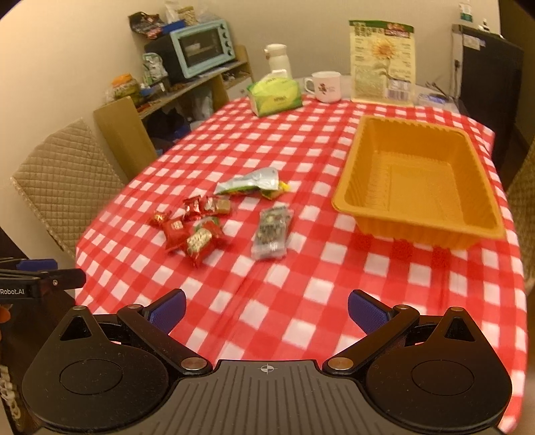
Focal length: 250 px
(1) Please work out how wide the red packet near x=173, y=228 is. A rough figure will do. Spell it out.
Solution: four centimetres
(2) How far is the orange tray from me, looking through this camera? A rough figure will do. Spell it out.
Solution: thirty-six centimetres
